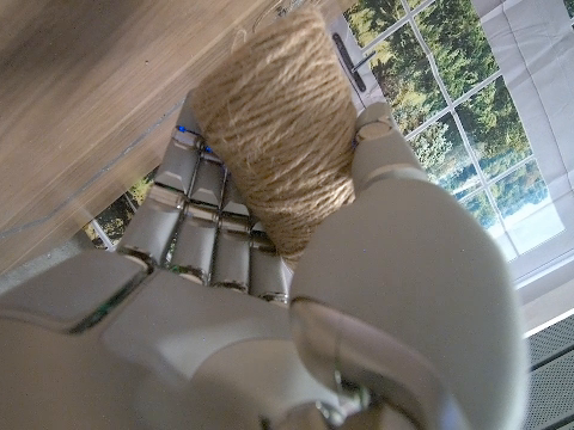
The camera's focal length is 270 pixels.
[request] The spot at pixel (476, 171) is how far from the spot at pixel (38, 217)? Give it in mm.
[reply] roughly 854 millimeters
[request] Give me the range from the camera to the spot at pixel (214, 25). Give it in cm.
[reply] The depth is 23.7 centimeters.
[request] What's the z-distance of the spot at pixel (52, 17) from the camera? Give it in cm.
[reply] Somewhere near 11.9 centimeters.
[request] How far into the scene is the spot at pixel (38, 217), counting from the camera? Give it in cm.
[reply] Its depth is about 33.7 centimeters.
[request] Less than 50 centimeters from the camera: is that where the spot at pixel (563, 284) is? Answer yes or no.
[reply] no
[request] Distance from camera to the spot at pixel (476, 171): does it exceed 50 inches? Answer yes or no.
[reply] no
